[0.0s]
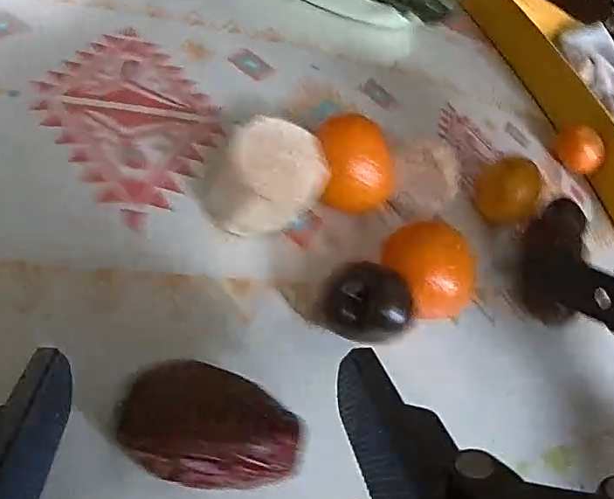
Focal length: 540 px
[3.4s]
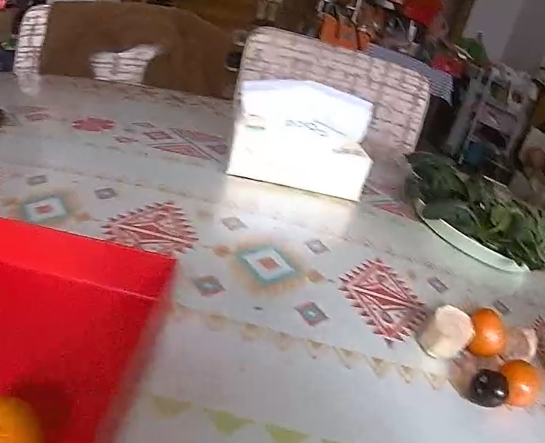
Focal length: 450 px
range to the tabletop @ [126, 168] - 416 mm
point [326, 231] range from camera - 397 mm
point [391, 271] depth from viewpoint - 369 mm
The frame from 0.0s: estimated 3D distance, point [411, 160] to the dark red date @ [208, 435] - 133 mm
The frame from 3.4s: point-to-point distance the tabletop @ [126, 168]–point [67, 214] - 103 mm
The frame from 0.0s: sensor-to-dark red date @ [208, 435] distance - 112 mm
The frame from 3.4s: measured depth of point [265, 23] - 3281 mm
